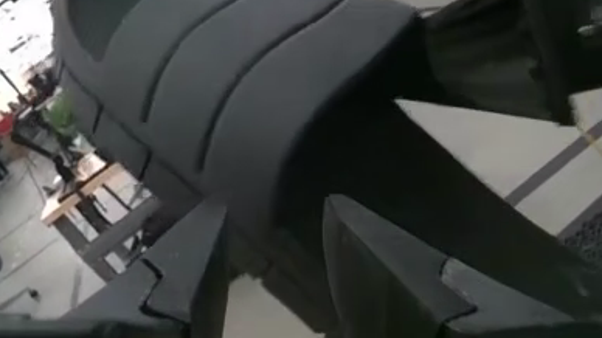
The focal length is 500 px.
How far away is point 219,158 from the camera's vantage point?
14.2 centimetres

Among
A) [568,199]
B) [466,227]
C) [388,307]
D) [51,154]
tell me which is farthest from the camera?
[51,154]

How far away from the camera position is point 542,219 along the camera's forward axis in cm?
190.9

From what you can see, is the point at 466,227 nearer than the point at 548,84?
No

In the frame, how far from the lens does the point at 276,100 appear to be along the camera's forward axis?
0.463 ft

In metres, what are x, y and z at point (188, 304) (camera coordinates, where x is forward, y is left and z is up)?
(0.062, 0.014, -0.017)

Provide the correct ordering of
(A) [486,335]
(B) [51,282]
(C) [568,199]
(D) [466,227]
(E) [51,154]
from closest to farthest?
(A) [486,335] < (D) [466,227] < (C) [568,199] < (E) [51,154] < (B) [51,282]

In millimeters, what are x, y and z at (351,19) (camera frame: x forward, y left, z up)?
(168, -16, 50)

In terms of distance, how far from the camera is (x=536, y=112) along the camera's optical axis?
0.530ft

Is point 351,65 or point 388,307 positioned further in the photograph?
point 351,65

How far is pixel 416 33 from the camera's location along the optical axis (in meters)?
0.178

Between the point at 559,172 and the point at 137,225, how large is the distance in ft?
6.288

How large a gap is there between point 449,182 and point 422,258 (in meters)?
0.105

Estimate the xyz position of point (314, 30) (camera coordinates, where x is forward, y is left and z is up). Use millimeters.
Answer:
(161, -4, 45)

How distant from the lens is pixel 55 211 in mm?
2343

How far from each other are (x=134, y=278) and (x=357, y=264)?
3.8 centimetres

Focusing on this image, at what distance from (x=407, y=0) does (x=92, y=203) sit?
3.169m

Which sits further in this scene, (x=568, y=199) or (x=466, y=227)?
(x=568, y=199)

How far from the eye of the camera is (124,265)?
9.081 feet

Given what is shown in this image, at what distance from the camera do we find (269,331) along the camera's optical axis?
215.4 cm

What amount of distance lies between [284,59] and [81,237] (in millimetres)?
2631

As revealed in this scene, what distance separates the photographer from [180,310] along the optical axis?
61 millimetres

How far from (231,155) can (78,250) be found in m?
2.633
